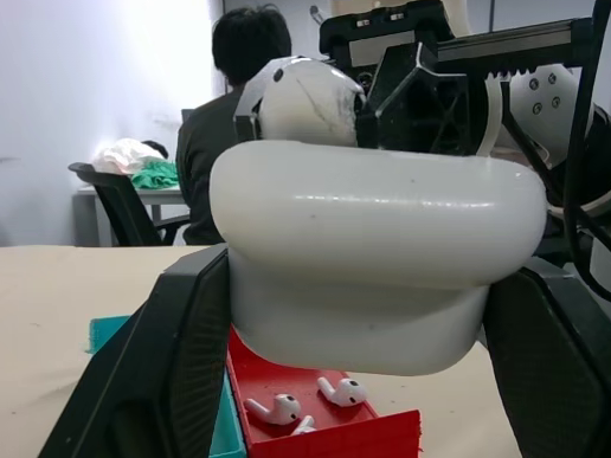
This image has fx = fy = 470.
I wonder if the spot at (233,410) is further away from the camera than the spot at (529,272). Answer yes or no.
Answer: yes
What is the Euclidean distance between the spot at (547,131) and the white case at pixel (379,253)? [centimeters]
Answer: 18.9 centimetres
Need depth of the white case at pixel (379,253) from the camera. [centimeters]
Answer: 7.2 centimetres
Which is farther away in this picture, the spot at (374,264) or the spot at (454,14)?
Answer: the spot at (454,14)
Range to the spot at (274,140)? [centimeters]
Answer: 8.1 centimetres
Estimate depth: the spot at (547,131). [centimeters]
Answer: 21.9 centimetres
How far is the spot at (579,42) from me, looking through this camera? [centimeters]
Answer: 11.2 centimetres
